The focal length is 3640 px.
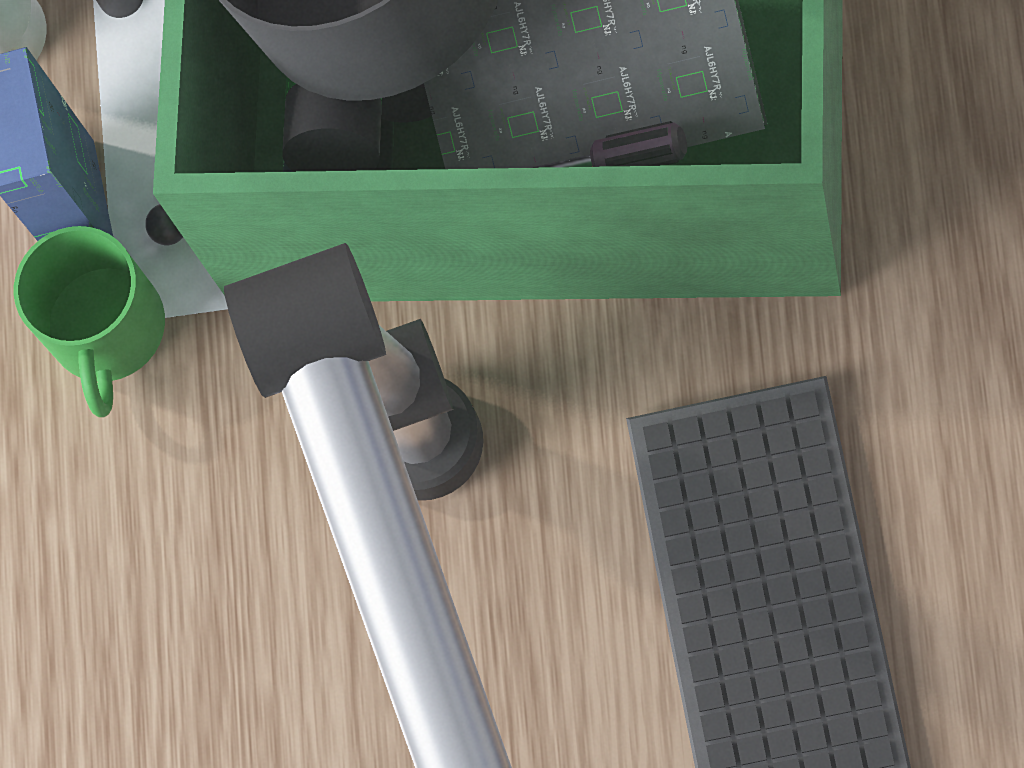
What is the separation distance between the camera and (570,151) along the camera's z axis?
7.503 ft

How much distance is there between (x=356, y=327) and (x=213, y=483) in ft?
1.98

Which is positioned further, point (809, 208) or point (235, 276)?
point (235, 276)

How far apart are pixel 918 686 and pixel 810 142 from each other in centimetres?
36.0

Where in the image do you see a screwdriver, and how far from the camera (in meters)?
[634, 148], 2.249 meters

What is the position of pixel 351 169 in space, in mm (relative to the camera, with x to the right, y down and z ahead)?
(-100, -133, 2258)

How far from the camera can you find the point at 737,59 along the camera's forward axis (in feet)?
7.42

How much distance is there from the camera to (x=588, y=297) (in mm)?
2353

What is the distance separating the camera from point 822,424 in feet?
7.54

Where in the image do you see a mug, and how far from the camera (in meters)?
[90, 308], 2.396 meters

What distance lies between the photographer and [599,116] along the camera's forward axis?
2281 millimetres

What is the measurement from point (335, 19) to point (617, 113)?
0.611ft

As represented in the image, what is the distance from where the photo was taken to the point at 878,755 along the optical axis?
7.320ft

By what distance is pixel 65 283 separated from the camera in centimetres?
239.9

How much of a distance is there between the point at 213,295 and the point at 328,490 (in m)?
0.62

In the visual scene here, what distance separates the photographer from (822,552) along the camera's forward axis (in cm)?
227.4

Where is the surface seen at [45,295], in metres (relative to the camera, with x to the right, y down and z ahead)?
(-0.305, -0.058, 2.380)
